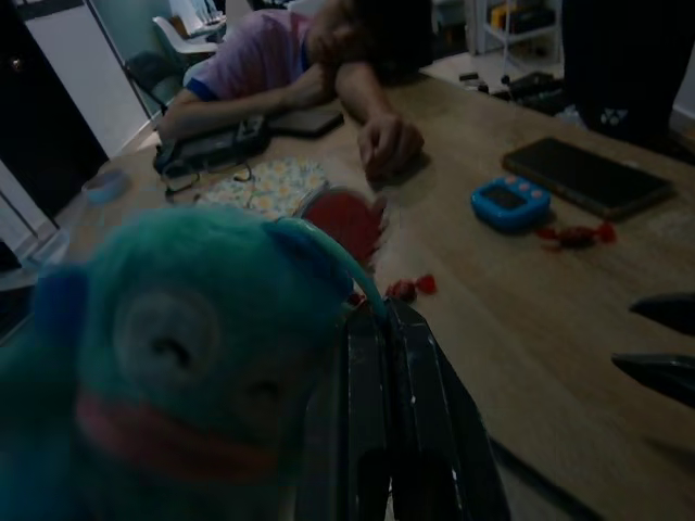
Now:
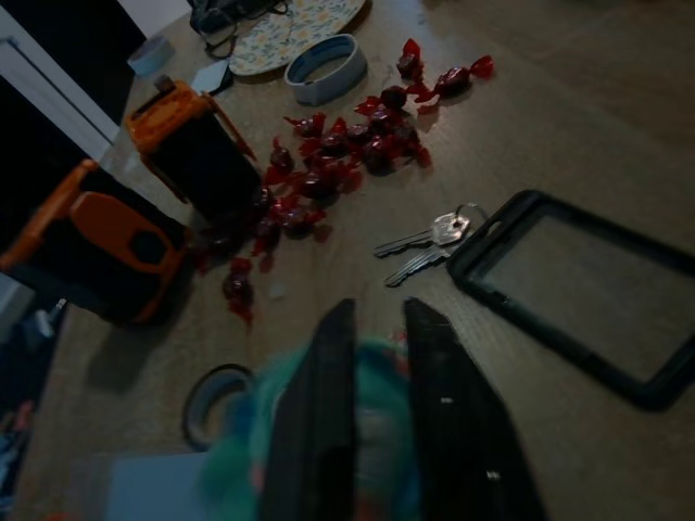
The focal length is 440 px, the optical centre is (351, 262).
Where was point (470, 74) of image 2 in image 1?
[416, 287]
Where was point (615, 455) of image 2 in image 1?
out of view
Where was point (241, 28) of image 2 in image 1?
[203, 180]
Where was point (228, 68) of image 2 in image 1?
hidden
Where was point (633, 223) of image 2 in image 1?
[553, 471]
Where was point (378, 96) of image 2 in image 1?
hidden
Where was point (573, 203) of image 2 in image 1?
[504, 442]
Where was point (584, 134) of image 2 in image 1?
[510, 370]
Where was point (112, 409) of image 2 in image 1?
out of view
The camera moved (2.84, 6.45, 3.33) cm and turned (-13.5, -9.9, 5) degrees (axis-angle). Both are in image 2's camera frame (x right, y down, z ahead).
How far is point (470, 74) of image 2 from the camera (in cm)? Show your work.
Match in image 1: (416, 287)
Lens distortion: small
Corrected for the turn = (416, 287) rotated by (13.5, 9.9, -5) degrees = (496, 171)
Parallax in y = 171 - 74 = 97 px
Pixels from centre = 171 - 262 = -91 px
Depth = (focal length * move down - pixels from centre * move ahead) / parallax = (440 * 6.45 - (-91) * 3.33) / 97 = (2838 - (-303.03)) / 97 = 3141.03 / 97 = 32.4 cm
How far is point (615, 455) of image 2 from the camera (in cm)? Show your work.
Match in image 1: out of view, so can't triangulate
Depth ≈ 15.4 cm
